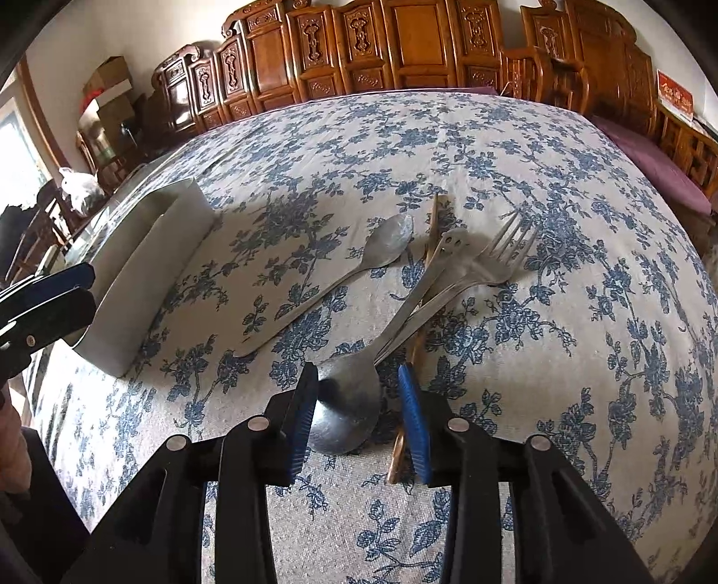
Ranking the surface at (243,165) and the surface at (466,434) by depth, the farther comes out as the surface at (243,165).
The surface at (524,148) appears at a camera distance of 259 mm.
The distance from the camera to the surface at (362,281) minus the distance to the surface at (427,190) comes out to -49 mm.
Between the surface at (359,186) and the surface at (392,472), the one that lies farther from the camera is the surface at (359,186).
